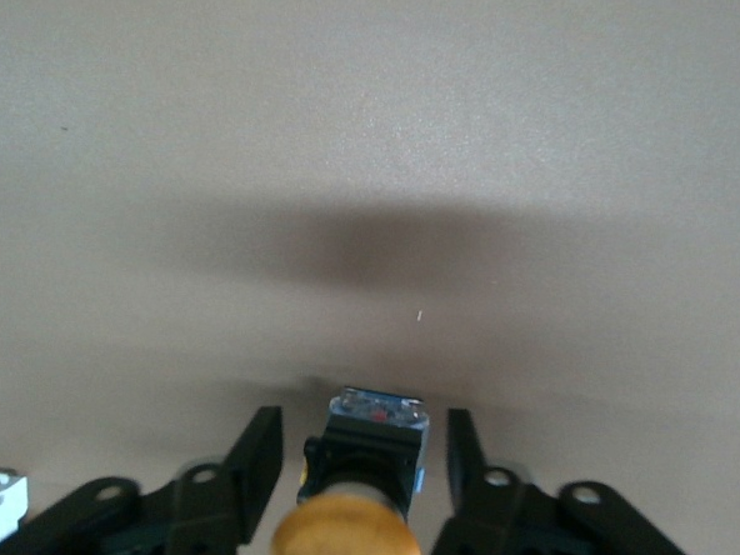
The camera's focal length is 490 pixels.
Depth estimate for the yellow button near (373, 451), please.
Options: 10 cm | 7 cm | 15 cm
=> 15 cm
